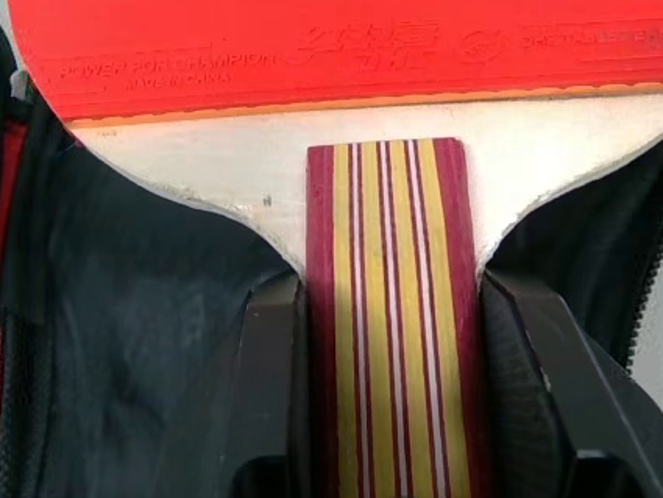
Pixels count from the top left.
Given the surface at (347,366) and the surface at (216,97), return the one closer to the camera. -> surface at (347,366)
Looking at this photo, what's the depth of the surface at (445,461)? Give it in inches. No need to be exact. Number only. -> 3
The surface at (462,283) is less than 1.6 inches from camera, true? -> No.
